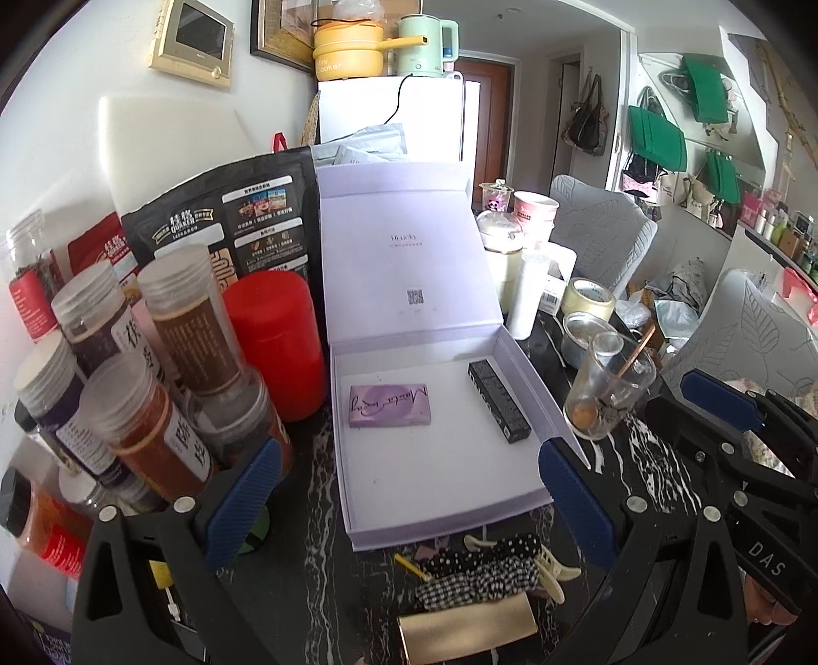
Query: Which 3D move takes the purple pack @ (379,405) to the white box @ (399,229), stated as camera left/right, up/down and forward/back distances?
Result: 20 mm to the right, then 223 mm up, then 67 mm forward
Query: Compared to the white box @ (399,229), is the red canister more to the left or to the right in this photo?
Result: left
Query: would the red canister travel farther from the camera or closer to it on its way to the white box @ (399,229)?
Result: farther
